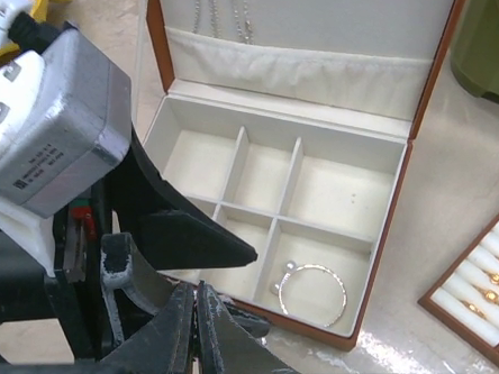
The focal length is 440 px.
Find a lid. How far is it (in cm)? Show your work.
Pixel: (338, 35)
Opposite edges: (155, 49), (445, 49)
Span in the image = 445 - 155 = 290 px
Real span ≈ 23.1 cm
Distance from the camera = focal length · real span / span in the image = 440 · 23.1 / 290 = 35.0 cm
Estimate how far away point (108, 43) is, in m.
0.55
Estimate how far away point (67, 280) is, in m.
0.16
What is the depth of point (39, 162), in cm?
12.8
